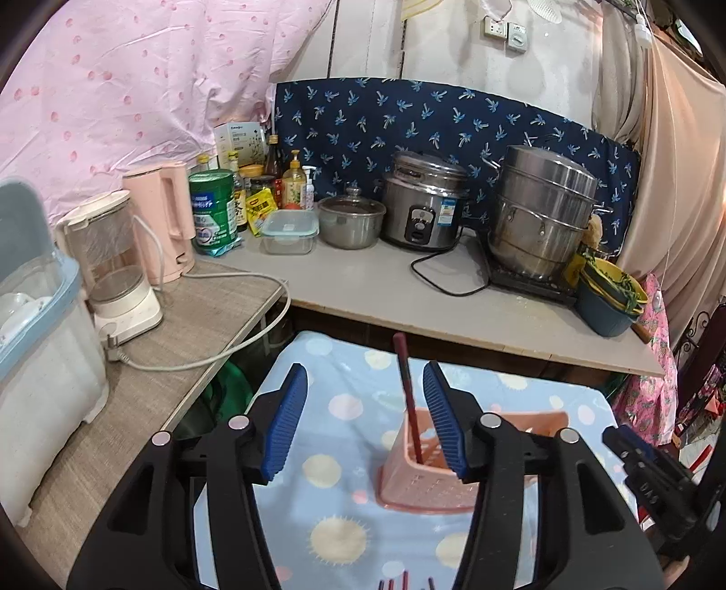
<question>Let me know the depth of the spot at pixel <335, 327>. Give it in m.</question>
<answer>roughly 0.566 m</answer>
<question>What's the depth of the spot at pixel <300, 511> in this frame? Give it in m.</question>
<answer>roughly 0.240 m</answer>
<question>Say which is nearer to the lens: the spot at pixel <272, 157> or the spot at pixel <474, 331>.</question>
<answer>the spot at pixel <474, 331></answer>
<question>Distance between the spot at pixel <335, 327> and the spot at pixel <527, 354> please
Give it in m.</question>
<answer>roughly 0.397 m</answer>
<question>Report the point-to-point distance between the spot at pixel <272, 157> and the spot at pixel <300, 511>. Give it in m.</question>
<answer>roughly 0.954 m</answer>
